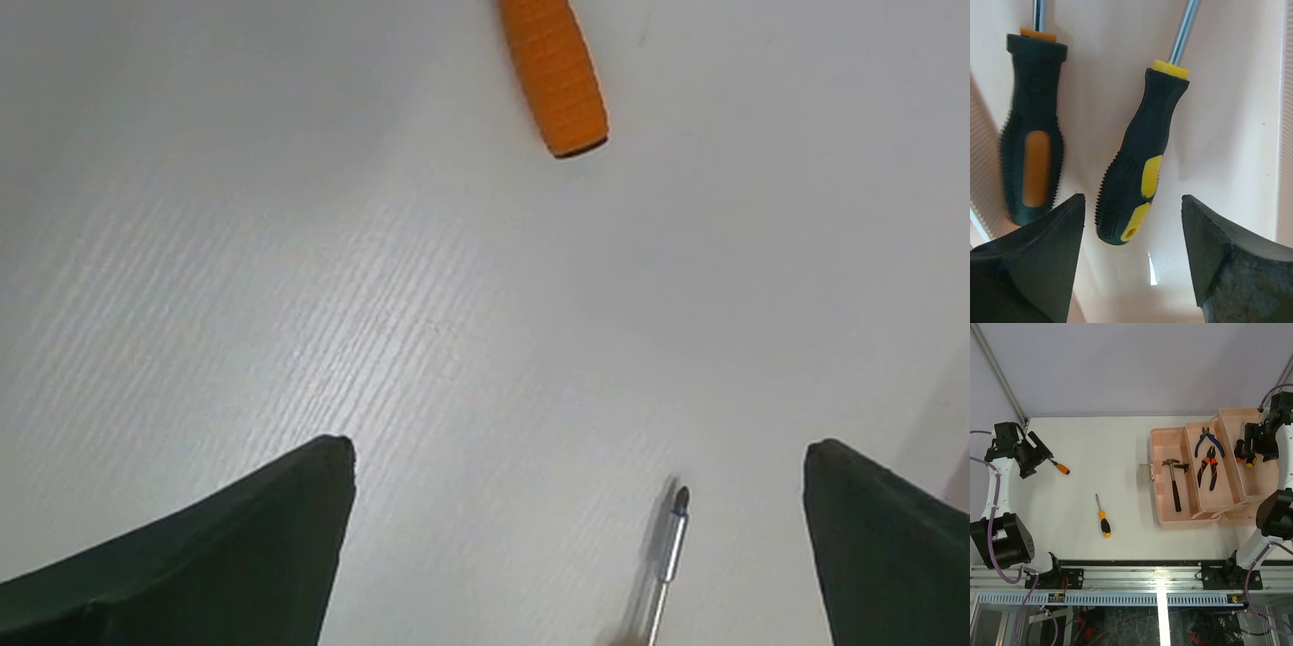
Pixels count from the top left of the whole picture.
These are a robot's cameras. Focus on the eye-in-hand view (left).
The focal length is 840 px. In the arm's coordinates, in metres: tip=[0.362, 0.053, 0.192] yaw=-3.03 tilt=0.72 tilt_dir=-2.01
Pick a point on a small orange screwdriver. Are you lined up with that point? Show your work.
Small orange screwdriver: at (551, 59)
Spot straight below the gripper: (378, 277)
Offset right in the image ≈ 0.059 m
Offset up in the image ≈ 0.076 m
Image right, in the arm's axes = (cos(yaw), sin(yaw)) = (cos(-3.03), sin(-3.03)) = (-0.994, -0.111)
Image up, in the arm's axes = (-sin(yaw), cos(yaw)) = (0.111, -0.994)
Move = offset right · image right + offset up · image up = 0.059 · (-0.994, -0.111) + 0.076 · (0.111, -0.994) = (-0.050, -0.082) m
New position = tip + move = (0.362, 0.053) + (-0.050, -0.082) = (0.312, -0.029) m
Distance to move = √((-0.050)² + (-0.082)²) = 0.096 m
Lined up (within 0.02 m)? 0.096 ≥ 0.02, so no
